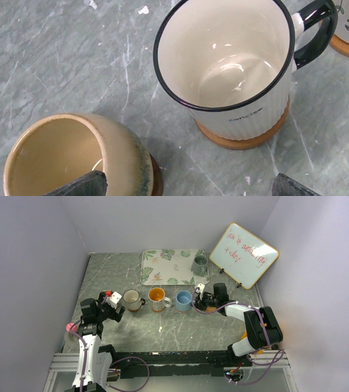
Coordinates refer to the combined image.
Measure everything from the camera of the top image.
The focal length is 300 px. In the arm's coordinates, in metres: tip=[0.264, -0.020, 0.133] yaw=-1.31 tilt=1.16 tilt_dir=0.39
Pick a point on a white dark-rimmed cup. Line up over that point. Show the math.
White dark-rimmed cup: pixel (228, 51)
Where the gripper would land: (229, 195)
Error right in the picture ≈ 0.010 m
Error up in the picture ≈ 0.109 m
Picture right, in the arm's axes = (cos(yaw), sin(yaw)) = (cos(-1.31), sin(-1.31)) = (0.258, -0.966)
Picture up, in the arm's axes = (-sin(yaw), cos(yaw)) = (0.966, 0.258)
Move = error right × picture right + error up × picture up = 0.010 × (0.258, -0.966) + 0.109 × (0.966, 0.258) = (0.108, 0.018) m
Target = tip + move = (0.264, -0.020) + (0.108, 0.018) = (0.372, -0.002) m
Length of the move = √(0.108² + 0.018²) = 0.109 m
Already lined up (within 0.02 m)? 0.109 ≥ 0.02, so no
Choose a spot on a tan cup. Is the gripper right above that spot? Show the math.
Tan cup: pixel (74, 164)
Where the gripper would land: (229, 195)
Error right in the picture ≈ -0.132 m
Error up in the picture ≈ 0.025 m
Picture right, in the arm's axes = (cos(yaw), sin(yaw)) = (cos(-1.31), sin(-1.31)) = (0.258, -0.966)
Picture up, in the arm's axes = (-sin(yaw), cos(yaw)) = (0.966, 0.258)
Move = error right × picture right + error up × picture up = -0.132 × (0.258, -0.966) + 0.025 × (0.966, 0.258) = (-0.010, 0.134) m
Target = tip + move = (0.264, -0.020) + (-0.010, 0.134) = (0.254, 0.114) m
Length of the move = √((-0.010)² + 0.134²) = 0.134 m
Lined up (within 0.02 m)? 0.134 ≥ 0.02, so no
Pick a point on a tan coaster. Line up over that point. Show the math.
Tan coaster: pixel (245, 139)
Where the gripper would land: (229, 195)
Error right in the picture ≈ 0.019 m
Error up in the picture ≈ 0.045 m
Picture right, in the arm's axes = (cos(yaw), sin(yaw)) = (cos(-1.31), sin(-1.31)) = (0.258, -0.966)
Picture up, in the arm's axes = (-sin(yaw), cos(yaw)) = (0.966, 0.258)
Move = error right × picture right + error up × picture up = 0.019 × (0.258, -0.966) + 0.045 × (0.966, 0.258) = (0.048, -0.007) m
Target = tip + move = (0.264, -0.020) + (0.048, -0.007) = (0.312, -0.027) m
Length of the move = √(0.048² + (-0.007)²) = 0.049 m
Already lined up (within 0.02 m)? 0.049 ≥ 0.02, so no
